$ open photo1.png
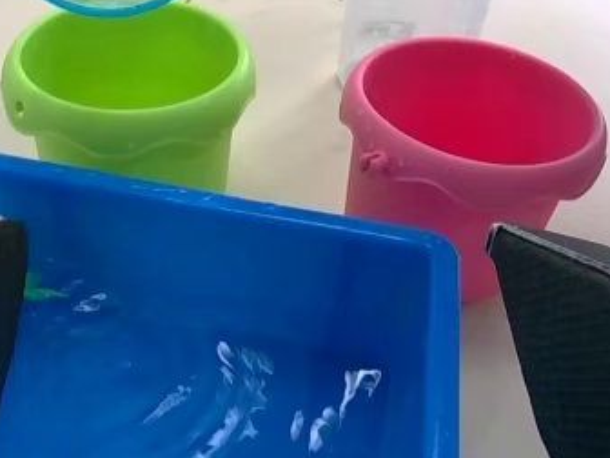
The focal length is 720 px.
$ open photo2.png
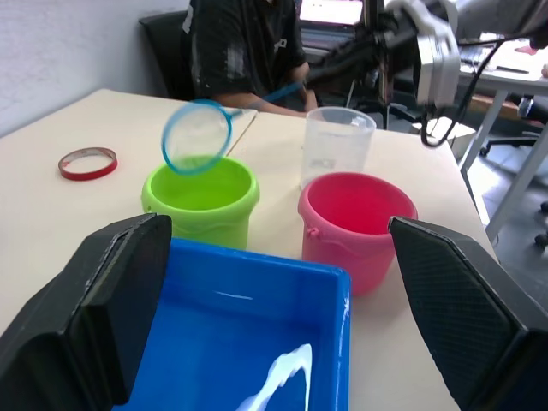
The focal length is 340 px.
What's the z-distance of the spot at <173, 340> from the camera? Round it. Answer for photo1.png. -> Around 29 cm.
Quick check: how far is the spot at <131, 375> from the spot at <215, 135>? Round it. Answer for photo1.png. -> Around 11 cm.
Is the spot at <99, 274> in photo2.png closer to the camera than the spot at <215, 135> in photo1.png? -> Yep.
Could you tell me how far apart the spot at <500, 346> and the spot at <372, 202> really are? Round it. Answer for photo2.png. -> Around 32 cm.
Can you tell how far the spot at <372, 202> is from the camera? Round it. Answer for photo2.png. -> Around 36 cm.
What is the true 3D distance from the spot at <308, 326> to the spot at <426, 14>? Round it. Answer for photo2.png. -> Around 27 cm.
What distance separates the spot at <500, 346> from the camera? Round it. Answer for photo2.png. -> Around 6 cm.
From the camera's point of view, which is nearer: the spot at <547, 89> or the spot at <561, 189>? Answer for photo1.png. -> The spot at <561, 189>.
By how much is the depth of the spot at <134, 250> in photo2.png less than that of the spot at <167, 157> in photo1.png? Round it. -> 23 cm.
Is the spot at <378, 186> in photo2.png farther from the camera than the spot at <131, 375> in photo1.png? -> Yep.
